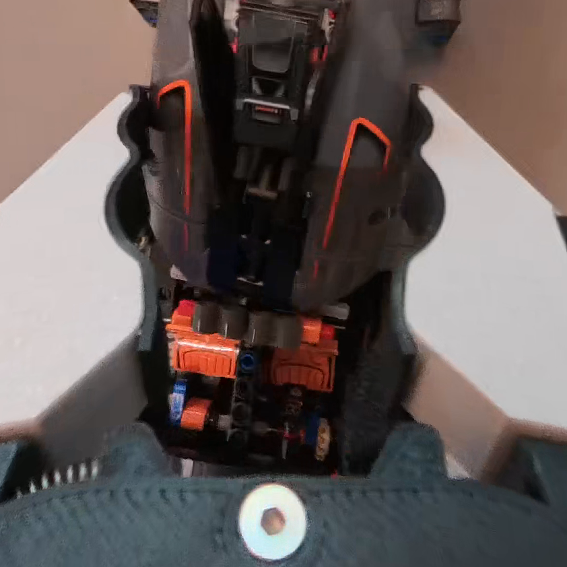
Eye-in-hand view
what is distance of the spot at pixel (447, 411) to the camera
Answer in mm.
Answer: Looks like 73 millimetres.
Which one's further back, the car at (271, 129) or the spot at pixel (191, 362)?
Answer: I think the spot at pixel (191, 362).
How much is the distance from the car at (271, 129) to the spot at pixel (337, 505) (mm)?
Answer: Roughly 76 millimetres in a straight line.
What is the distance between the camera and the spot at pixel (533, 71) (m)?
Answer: Approximately 0.198 metres.
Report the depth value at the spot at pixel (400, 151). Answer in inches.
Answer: Somewhere near 4.8 inches.
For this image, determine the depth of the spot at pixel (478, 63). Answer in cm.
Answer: That's 19.9 centimetres.
